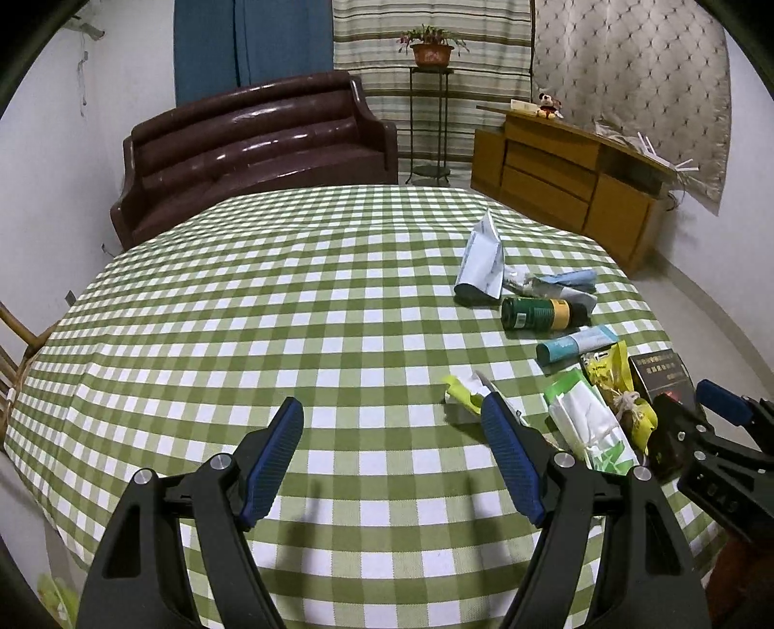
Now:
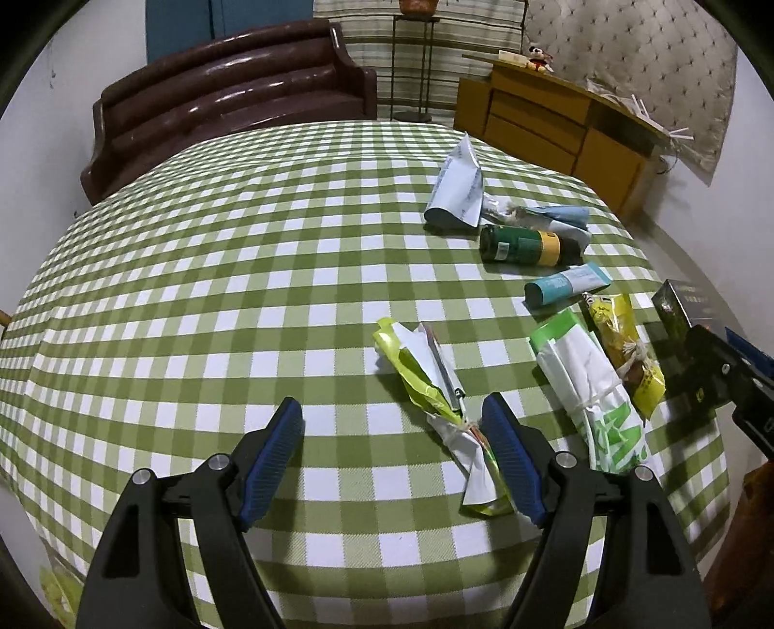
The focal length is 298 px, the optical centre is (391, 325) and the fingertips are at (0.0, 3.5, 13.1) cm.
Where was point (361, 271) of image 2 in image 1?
[403, 340]
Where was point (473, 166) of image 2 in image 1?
[494, 241]
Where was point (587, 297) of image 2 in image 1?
[585, 360]
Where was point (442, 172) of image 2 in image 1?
[468, 248]
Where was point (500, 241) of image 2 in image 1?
[519, 312]
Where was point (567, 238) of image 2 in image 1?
[575, 303]
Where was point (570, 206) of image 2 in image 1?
[579, 270]
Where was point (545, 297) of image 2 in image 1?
[552, 354]
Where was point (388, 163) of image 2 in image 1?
[419, 235]
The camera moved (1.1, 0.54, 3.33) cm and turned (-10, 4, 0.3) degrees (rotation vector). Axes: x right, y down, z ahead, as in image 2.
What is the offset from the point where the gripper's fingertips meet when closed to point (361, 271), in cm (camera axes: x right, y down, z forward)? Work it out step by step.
Match in image 1: (403, 340)
Lens distortion: small
With the camera's turn undone = (403, 340) rotated by (10, -4, -0.3) degrees = (382, 288)
Shift in x = 382 - 361 = 21 px
Pixels from centre = 382 - 391 = -9 px
Depth = (focal length * move right - pixels from centre * move ahead) / shift = (298 * 1.1 - (-9) * 3.33) / 21 = (327.8 - (-29.97)) / 21 = 357.77 / 21 = 17.0 cm
Right of the camera = (x - centre x) * depth / focal length = (361 - 391) * 17.0 / 298 = -1.7 cm
Down from the camera = (y - centre y) * depth / focal length = (271 - 325) * 17.0 / 298 = -3.1 cm
From the fingertips = (right, down, depth) - fingertips = (-1.7, -3.1, 17.0) - (0.0, 3.5, 13.1) = (-1.7, -6.6, 3.9) cm
Between the fingers? no
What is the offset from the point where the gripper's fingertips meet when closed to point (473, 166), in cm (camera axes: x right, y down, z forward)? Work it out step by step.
Match in image 1: (494, 241)
Lens distortion: too large to triangulate
Estimated depth: about 19.4 cm
Right of the camera: about 6.1 cm
Down from the camera: about -11.9 cm
From the fingertips = (right, down, depth) - fingertips = (6.1, -11.9, 19.4) - (0.0, 3.5, 13.1) = (6.1, -15.4, 6.3) cm
Between the fingers? no
